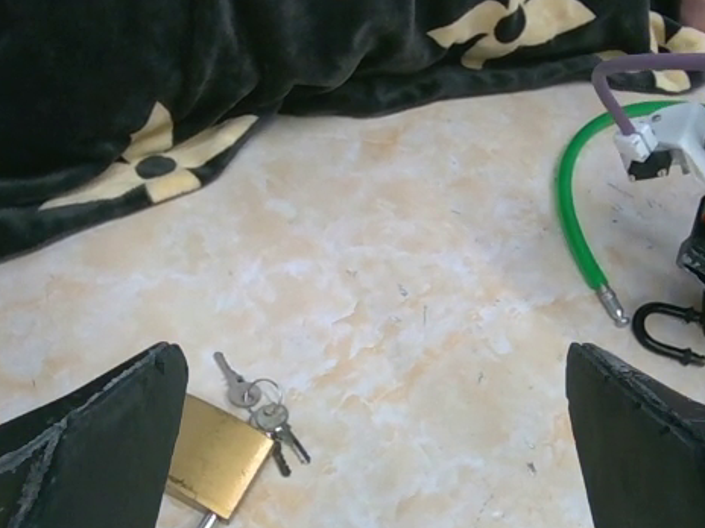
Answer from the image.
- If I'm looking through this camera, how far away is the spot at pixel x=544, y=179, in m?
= 0.55
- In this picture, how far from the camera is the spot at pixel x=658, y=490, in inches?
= 4
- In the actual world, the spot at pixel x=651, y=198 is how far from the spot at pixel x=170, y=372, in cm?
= 51
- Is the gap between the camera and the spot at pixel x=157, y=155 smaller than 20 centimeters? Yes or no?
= No.
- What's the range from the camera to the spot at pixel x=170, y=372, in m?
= 0.14
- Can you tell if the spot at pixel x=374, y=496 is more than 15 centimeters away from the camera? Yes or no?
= Yes.
